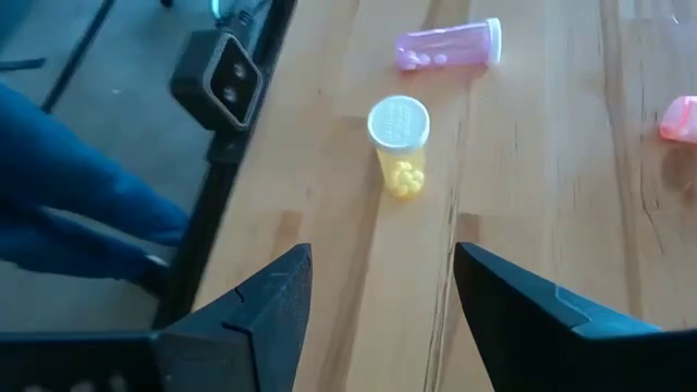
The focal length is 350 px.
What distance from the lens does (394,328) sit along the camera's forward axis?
17.7cm

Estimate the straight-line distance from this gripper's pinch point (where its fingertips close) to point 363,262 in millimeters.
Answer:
85

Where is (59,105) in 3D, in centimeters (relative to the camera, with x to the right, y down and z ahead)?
(-123.0, -37.6, 144.9)

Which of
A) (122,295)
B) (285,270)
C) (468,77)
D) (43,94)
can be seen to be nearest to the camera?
(285,270)

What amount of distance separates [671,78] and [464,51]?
0.118 m

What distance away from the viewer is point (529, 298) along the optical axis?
0.069 m

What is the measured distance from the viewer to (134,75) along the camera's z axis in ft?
4.693

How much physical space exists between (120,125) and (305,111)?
1.423 meters

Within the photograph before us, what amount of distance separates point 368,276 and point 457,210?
6.1 cm

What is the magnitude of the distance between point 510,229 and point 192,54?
199mm

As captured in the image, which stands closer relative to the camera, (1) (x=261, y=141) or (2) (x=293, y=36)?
(1) (x=261, y=141)

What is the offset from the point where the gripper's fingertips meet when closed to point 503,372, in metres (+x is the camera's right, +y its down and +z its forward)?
(0.023, 0.021, -0.030)

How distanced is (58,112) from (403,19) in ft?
5.687

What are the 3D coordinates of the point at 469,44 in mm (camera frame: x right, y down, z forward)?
(71, -94, 218)

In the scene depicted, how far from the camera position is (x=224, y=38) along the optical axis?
199mm

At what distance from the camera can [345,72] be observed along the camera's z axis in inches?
9.54

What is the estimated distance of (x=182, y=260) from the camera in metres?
0.209

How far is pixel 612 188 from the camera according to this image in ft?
0.609

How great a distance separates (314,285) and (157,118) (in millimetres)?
1384

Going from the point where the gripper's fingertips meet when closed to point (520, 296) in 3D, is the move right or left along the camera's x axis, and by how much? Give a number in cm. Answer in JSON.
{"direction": "right", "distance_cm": 2.3}

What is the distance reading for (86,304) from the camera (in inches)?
41.18

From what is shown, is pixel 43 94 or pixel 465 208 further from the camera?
pixel 43 94

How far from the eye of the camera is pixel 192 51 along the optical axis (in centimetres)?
19.8

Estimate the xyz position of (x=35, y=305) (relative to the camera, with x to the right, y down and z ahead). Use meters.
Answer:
(-0.985, 0.337, 1.074)

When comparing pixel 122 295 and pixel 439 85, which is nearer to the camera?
pixel 439 85

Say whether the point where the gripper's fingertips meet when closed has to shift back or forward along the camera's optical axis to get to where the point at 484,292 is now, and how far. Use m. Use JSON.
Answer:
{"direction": "back", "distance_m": 0.023}

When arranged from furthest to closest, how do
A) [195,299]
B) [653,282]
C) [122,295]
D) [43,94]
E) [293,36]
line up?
[43,94] → [122,295] → [293,36] → [195,299] → [653,282]
